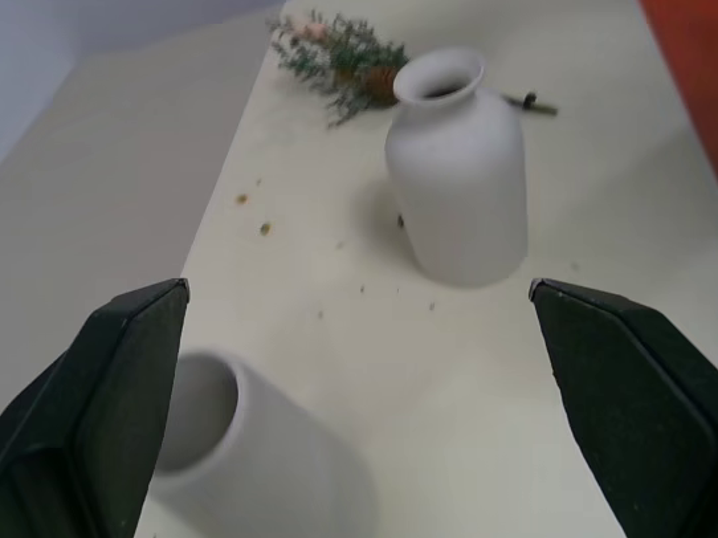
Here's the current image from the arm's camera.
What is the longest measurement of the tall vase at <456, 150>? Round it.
I'd guess 14 centimeters.
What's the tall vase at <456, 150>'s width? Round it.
Roughly 7 centimeters.
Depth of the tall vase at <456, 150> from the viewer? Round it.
Looks like 27 centimeters.
